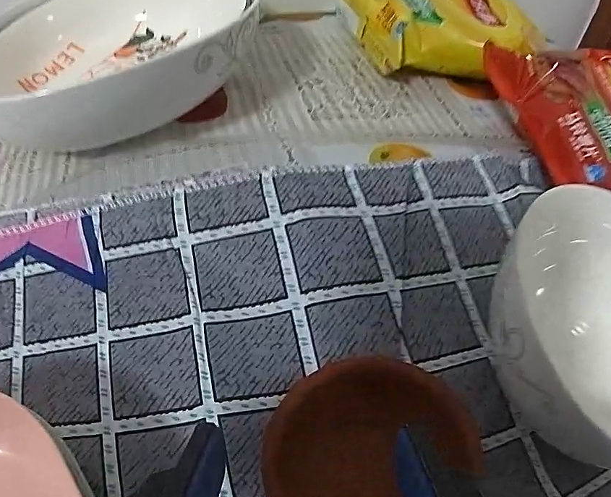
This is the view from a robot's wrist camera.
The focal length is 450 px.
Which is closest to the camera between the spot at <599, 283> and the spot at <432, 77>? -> spot at <599, 283>
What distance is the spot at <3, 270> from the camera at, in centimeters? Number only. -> 17.8
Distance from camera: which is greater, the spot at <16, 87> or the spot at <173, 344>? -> spot at <16, 87>
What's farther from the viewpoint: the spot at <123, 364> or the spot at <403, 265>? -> spot at <403, 265>
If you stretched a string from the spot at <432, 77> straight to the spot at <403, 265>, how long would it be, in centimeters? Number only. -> 18.4
